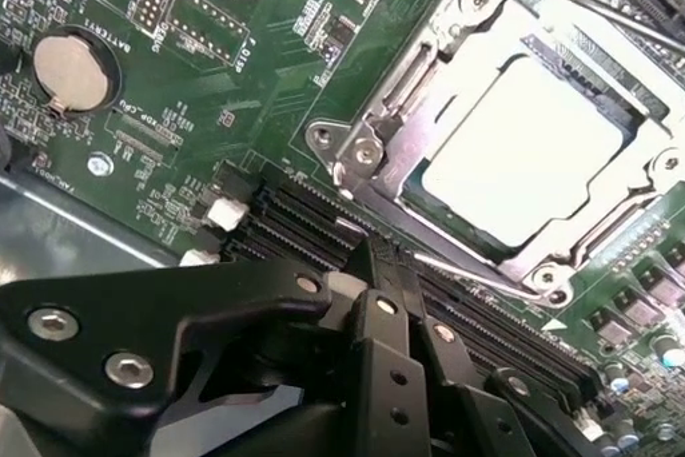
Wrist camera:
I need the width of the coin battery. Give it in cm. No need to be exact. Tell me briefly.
About 2 cm, judging by the image.

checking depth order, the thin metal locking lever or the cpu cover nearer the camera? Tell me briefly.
The cpu cover, by the look of it.

